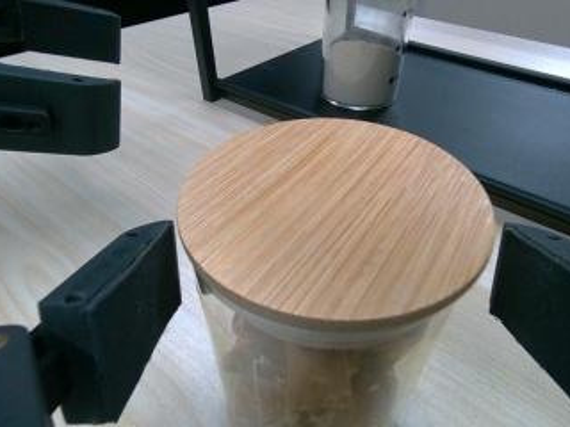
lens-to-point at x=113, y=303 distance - 66 mm
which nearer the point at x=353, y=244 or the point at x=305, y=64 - the point at x=353, y=244
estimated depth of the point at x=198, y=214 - 86 mm
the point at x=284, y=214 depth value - 105 mm
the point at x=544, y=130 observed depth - 318 mm
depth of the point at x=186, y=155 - 292 mm
